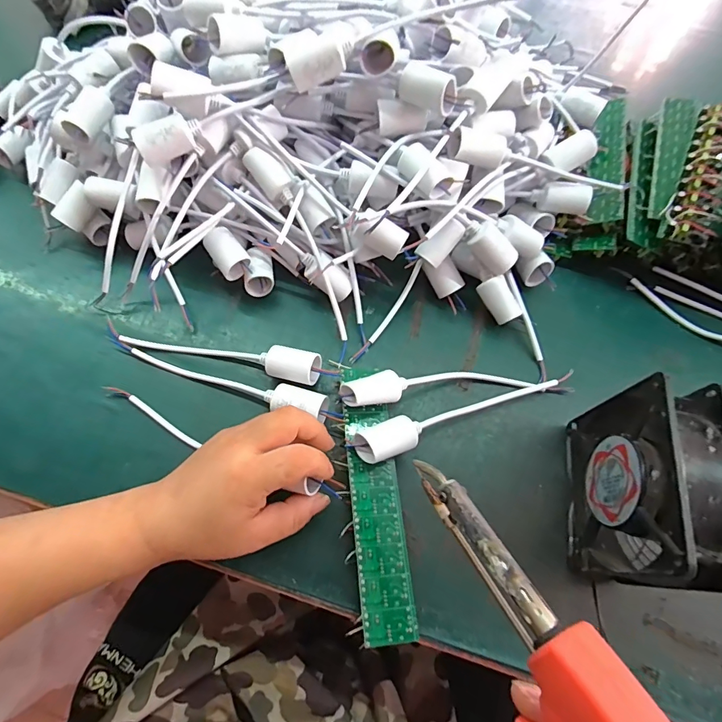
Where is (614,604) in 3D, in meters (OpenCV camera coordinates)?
(0.187, 0.180, 0.319)

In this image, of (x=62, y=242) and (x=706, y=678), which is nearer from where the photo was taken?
(x=706, y=678)

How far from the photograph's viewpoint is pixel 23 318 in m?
0.381

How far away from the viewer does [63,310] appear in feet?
1.271

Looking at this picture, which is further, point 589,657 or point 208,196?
point 208,196

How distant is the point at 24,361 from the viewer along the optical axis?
36.6 centimetres

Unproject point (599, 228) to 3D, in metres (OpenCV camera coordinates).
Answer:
(0.243, -0.136, 0.436)

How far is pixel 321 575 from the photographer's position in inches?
12.32

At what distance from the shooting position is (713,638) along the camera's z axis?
1.036 feet

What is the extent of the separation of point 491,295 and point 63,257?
437 mm

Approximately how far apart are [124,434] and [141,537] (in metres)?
0.109

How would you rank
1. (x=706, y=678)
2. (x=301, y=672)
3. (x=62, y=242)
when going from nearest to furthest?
(x=706, y=678) < (x=301, y=672) < (x=62, y=242)

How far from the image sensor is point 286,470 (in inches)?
10.28

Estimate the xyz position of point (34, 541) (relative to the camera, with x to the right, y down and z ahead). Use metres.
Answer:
(-0.204, 0.113, 0.252)

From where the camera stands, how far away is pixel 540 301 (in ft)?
1.430

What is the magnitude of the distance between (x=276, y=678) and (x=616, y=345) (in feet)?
1.458

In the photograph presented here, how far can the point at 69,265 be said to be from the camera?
417 millimetres

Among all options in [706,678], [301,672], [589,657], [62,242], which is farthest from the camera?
[62,242]

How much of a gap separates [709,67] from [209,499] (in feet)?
3.473

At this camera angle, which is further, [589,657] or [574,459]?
[574,459]

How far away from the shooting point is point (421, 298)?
42.3 centimetres

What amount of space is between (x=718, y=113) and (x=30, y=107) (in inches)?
28.89

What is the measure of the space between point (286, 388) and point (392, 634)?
19.3cm
